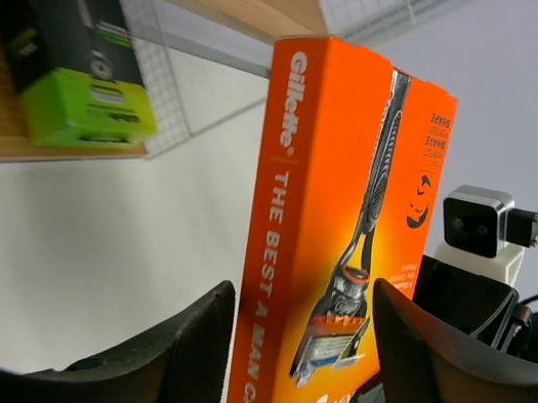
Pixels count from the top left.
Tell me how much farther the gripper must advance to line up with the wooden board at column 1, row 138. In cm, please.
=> 18.7 cm from the fingertips.
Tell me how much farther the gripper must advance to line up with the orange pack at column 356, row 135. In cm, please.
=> 3.0 cm from the fingertips.
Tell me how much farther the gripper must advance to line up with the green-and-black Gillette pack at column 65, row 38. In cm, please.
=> 26.1 cm from the fingertips.
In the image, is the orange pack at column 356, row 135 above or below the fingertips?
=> In the image, the orange pack at column 356, row 135 is above the fingertips.
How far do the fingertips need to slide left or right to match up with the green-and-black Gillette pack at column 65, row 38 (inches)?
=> Should be 7.8 in left.
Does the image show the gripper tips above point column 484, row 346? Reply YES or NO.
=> YES.
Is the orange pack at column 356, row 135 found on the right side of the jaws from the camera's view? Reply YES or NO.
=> YES
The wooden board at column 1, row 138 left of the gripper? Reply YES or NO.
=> YES
